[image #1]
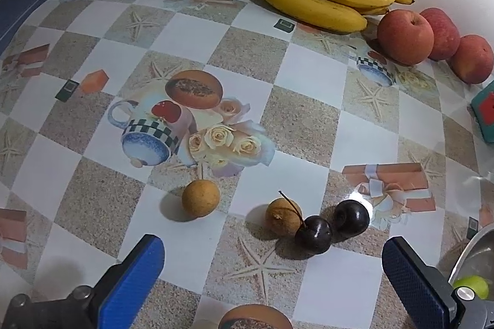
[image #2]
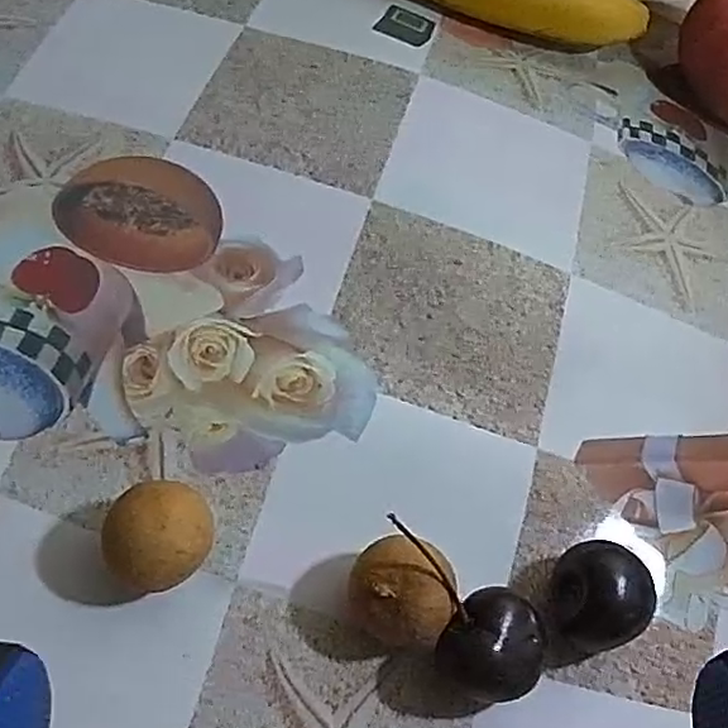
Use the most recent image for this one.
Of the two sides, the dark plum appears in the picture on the right.
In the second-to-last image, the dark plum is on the right.
